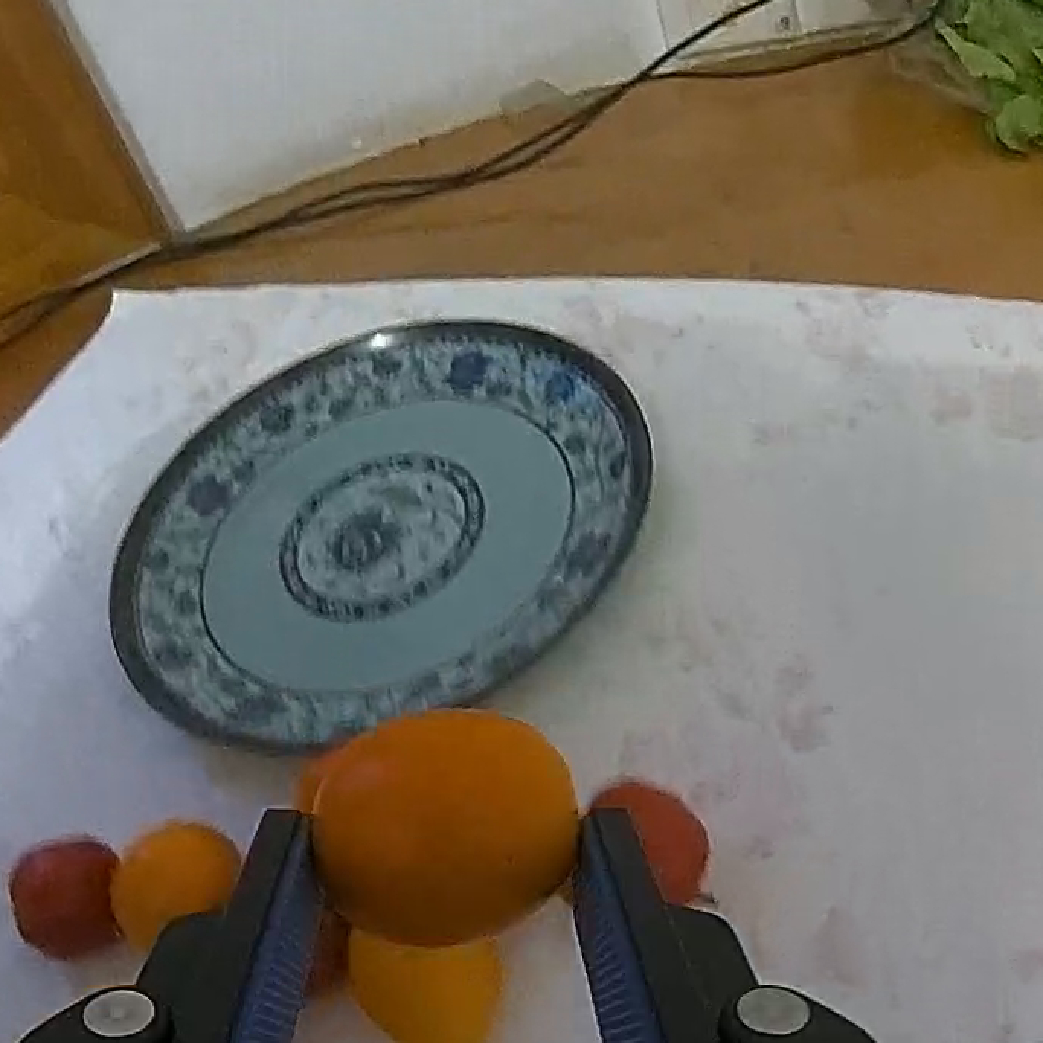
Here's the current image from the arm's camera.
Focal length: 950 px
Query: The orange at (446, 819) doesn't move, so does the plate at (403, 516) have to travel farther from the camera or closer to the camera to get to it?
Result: closer
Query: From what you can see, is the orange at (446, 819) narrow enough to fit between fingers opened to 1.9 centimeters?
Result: no
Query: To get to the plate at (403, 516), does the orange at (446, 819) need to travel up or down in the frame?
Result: up
